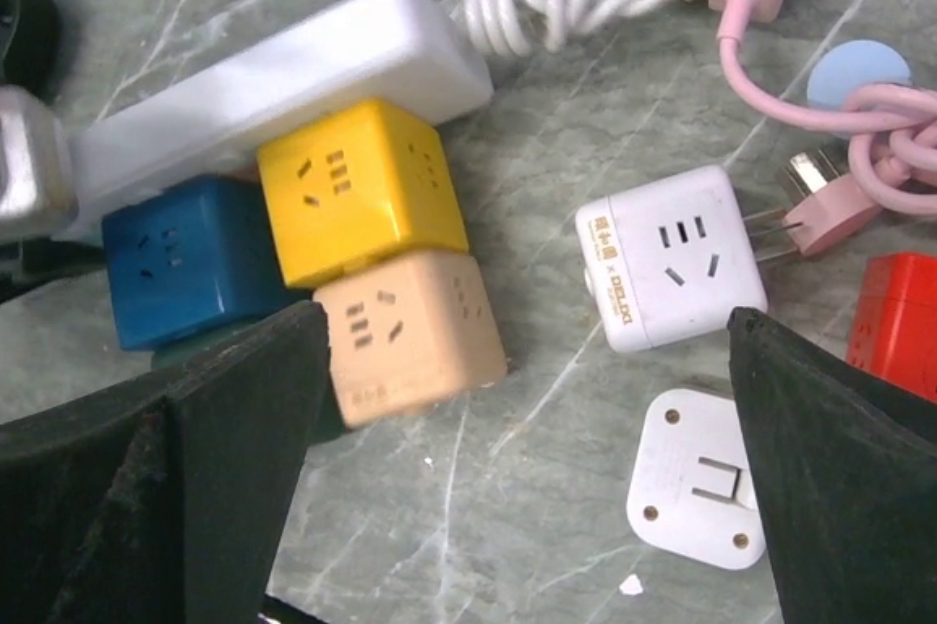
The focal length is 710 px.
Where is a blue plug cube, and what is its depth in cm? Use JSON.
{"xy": [193, 271], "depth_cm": 28.3}
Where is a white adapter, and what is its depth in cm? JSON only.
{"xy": [670, 274], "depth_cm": 24.6}
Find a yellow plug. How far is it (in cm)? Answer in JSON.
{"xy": [355, 170], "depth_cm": 27.0}
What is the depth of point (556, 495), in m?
0.31
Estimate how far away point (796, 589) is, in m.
0.11
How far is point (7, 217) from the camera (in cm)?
20.5
